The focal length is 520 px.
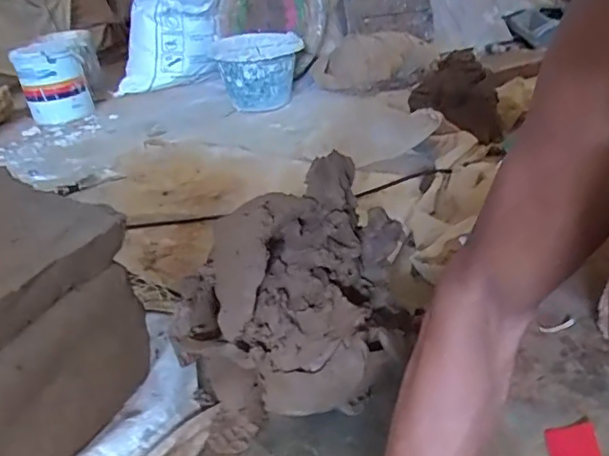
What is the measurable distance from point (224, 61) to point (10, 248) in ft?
3.021

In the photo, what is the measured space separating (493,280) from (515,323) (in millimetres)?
59

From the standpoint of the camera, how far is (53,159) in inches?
49.58

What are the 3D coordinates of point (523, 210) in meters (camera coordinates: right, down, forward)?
(0.137, -0.011, 0.327)

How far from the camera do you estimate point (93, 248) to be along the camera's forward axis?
492 millimetres

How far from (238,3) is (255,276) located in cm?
121.2

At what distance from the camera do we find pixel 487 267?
0.370 meters

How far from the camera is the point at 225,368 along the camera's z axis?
0.581 m

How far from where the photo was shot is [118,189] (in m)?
1.043

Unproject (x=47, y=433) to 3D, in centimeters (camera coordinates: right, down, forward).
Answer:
(-24.5, 19.7, 50.1)

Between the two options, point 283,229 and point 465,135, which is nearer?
point 283,229

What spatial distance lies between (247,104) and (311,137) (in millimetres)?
235

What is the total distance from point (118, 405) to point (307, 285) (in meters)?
0.247

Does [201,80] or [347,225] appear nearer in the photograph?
[347,225]

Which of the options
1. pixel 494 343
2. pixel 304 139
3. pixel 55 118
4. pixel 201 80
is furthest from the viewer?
pixel 201 80

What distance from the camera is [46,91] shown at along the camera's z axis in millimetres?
1463

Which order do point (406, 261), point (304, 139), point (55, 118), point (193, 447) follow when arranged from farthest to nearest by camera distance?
point (55, 118) > point (304, 139) > point (406, 261) > point (193, 447)

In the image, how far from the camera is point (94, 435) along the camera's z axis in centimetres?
55.1

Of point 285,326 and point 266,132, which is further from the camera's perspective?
point 266,132

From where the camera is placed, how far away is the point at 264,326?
552 mm

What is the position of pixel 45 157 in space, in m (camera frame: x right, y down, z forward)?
(-0.634, -0.174, 1.286)

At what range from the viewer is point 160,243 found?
888 millimetres

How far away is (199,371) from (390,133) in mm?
648
